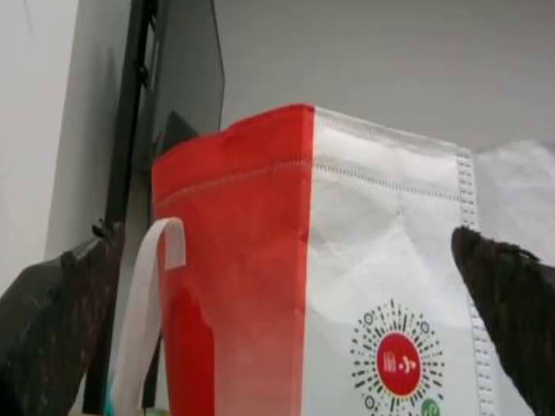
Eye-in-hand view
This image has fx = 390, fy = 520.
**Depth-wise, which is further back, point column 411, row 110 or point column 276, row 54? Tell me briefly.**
Point column 411, row 110.

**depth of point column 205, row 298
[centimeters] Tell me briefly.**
Around 21.9 cm.

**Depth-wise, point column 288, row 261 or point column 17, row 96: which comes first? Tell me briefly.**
point column 288, row 261

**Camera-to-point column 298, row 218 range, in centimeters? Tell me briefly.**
Roughly 20.0 cm from the viewpoint.

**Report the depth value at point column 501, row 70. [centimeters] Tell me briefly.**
Roughly 277.6 cm.

